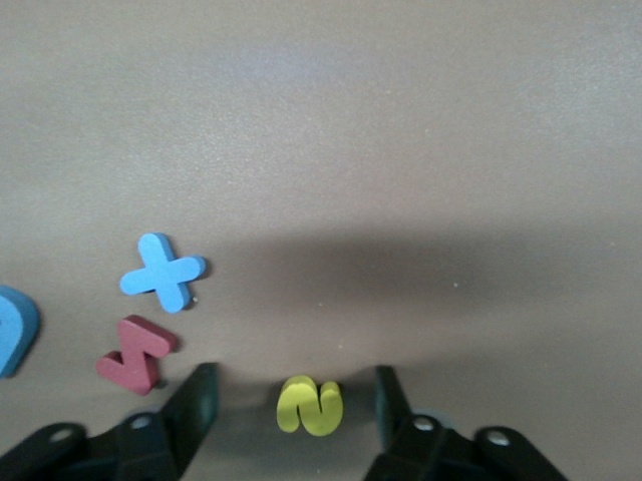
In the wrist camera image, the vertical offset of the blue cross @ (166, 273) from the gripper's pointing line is 51 mm up.
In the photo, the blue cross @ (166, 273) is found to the left of the gripper.
